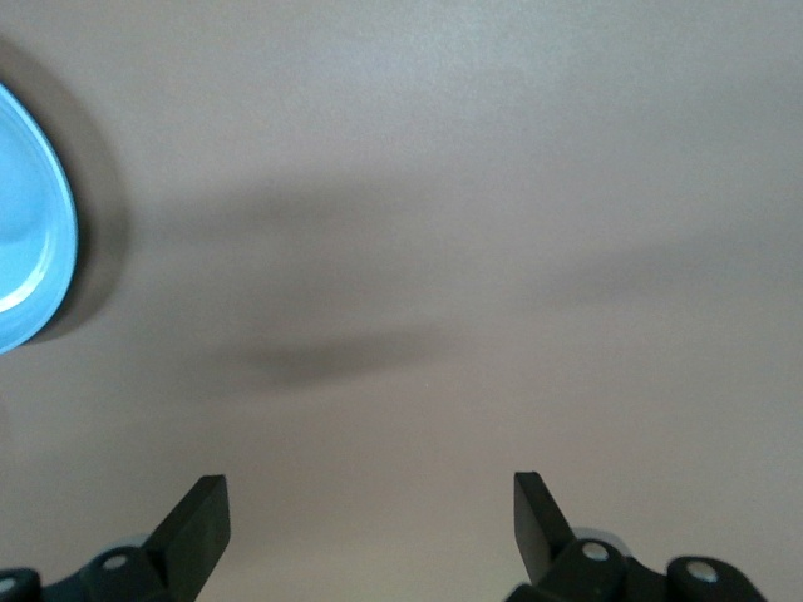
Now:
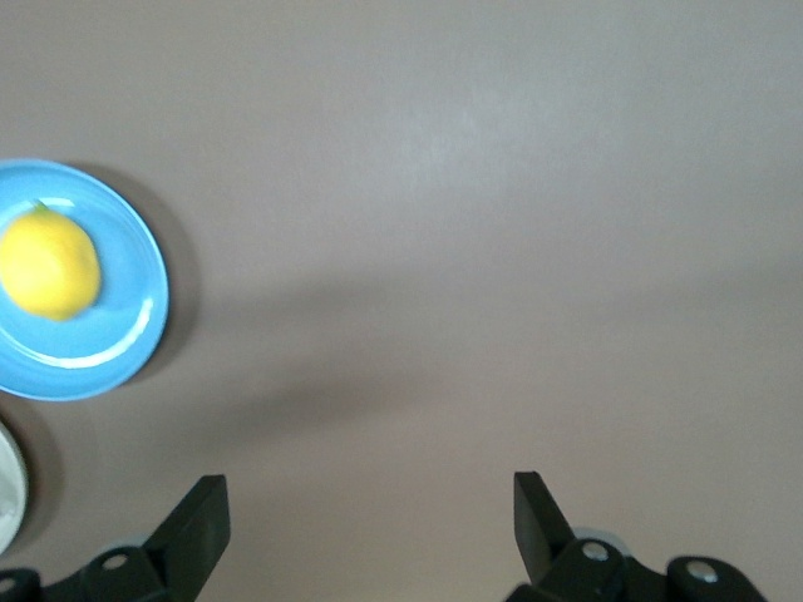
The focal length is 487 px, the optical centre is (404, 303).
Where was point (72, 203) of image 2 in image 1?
out of view
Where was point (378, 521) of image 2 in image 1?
[373, 504]
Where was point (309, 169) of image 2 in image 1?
[277, 34]
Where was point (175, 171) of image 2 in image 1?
[67, 28]
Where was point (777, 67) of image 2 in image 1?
out of view
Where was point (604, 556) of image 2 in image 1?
on the gripper
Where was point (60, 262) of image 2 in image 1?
out of view
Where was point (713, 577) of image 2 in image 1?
on the gripper
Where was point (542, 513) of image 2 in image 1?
on the gripper
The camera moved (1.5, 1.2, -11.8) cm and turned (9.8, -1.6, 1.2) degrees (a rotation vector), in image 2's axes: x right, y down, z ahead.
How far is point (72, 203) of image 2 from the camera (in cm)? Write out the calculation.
In image 1: out of view, so can't triangulate
Depth by eye ≈ 40.2 cm
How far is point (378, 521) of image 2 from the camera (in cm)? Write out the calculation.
In image 1: (373, 504)
Lens distortion: small
With the camera's turn undone = (373, 504) rotated by (-9.8, 1.6, -1.2) degrees = (390, 610)
Parallax in y = 610 − 521 = 89 px
Pixels from centre = 610 − 303 = 307 px
Depth = (focal length × move down − pixels from centre × move ahead) ÷ parallax = (487 × 1.2 − 307 × (-11.8)) ÷ 89 = (584.4 − (-3622.6)) ÷ 89 = 4207 ÷ 89 = 47.3 cm
